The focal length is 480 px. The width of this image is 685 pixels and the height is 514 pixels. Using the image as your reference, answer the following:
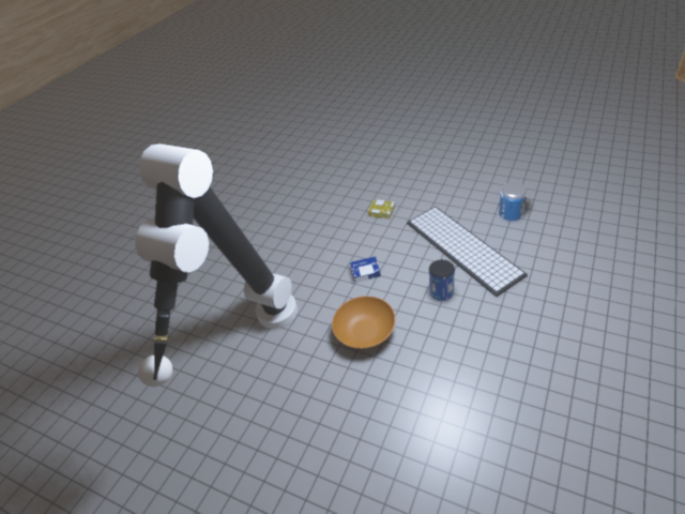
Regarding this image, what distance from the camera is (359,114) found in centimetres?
225.5

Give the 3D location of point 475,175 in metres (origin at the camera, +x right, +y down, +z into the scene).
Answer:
(0.514, -0.315, 1.795)

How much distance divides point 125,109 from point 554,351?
245.9 cm

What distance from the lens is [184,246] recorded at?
0.95 meters

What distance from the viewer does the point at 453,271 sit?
4.363 ft

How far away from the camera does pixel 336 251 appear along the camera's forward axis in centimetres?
162.0

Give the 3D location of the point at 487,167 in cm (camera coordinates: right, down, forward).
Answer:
(56.7, -34.9, 181.7)

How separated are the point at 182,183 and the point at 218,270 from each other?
735 millimetres

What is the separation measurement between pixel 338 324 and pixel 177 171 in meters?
0.64

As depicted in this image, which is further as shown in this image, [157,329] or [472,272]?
[472,272]

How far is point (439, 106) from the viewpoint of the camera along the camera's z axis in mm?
2197

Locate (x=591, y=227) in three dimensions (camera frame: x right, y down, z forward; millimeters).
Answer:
(821, -97, 1508)

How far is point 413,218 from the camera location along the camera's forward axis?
5.422 ft

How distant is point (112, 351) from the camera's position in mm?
1468

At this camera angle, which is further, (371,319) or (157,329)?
(371,319)

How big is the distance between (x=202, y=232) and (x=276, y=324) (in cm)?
50.3

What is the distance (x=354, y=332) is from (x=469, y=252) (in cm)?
45.6

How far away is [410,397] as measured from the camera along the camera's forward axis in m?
1.20

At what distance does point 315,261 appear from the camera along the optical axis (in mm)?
1600

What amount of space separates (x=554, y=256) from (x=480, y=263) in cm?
24.0
